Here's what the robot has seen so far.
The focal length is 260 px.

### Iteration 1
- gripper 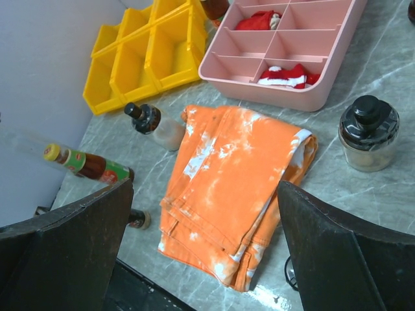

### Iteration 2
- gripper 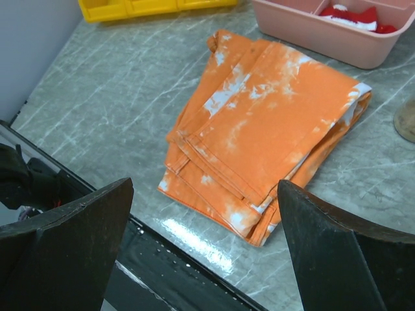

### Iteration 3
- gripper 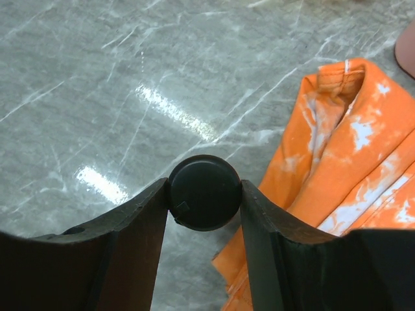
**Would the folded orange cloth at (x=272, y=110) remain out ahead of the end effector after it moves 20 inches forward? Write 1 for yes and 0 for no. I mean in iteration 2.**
0

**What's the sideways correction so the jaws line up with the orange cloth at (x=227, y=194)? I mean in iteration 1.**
right: 1.2 inches

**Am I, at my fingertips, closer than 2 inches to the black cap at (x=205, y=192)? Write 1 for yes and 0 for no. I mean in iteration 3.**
1

